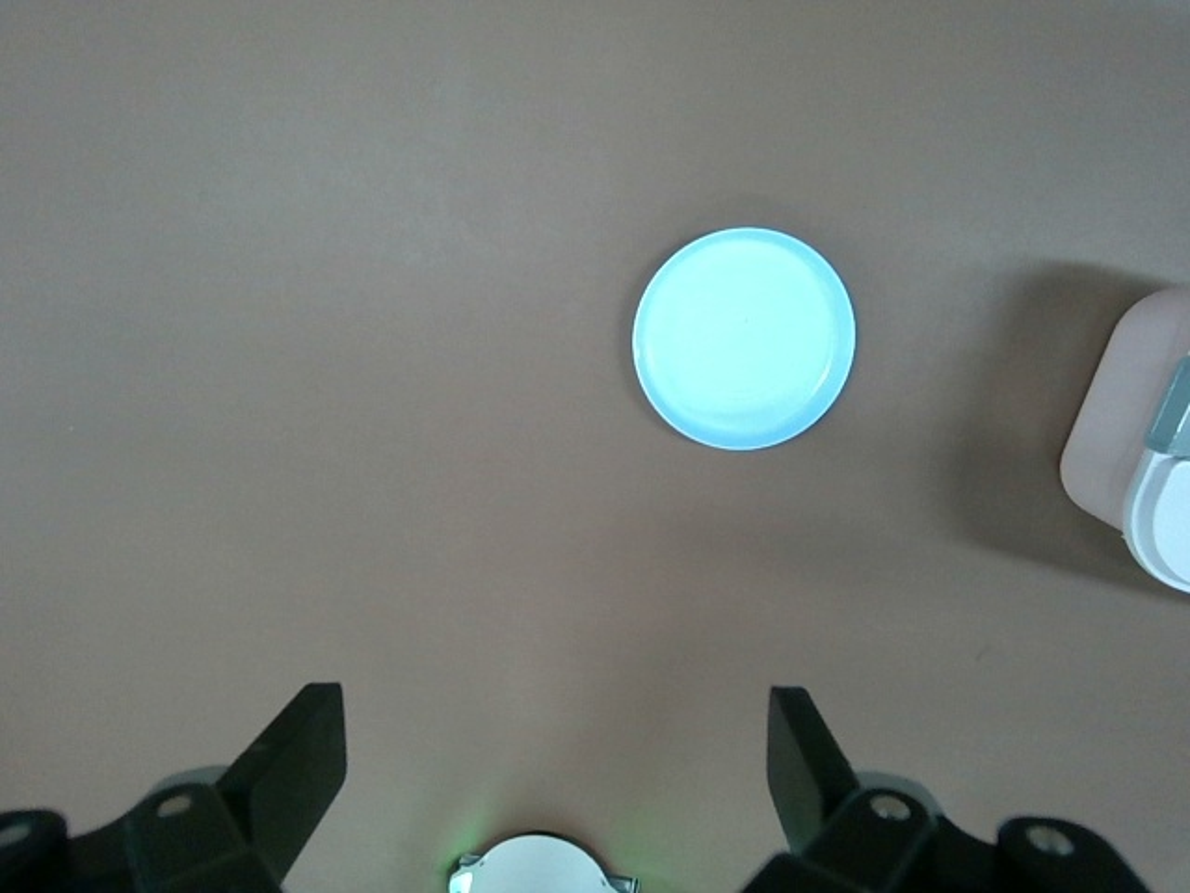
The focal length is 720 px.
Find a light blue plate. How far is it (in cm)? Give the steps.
Location: (746, 317)
Edges: (633, 339), (854, 339)
Apparent size = 854 − 633 = 221 px
True size ≈ 18.6 cm
Depth = focal length × true size / apparent size = 720 × 18.6 / 221 = 60.6 cm
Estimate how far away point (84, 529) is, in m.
0.69
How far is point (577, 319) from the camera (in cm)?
62.9
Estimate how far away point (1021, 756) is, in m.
0.69
